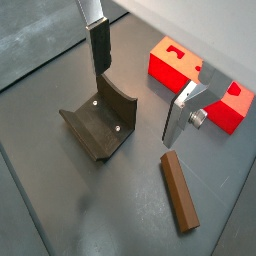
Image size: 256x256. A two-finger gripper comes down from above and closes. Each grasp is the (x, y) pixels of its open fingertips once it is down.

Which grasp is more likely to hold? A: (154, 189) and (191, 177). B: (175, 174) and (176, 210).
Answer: A

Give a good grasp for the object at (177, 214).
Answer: [[155, 196], [198, 196]]

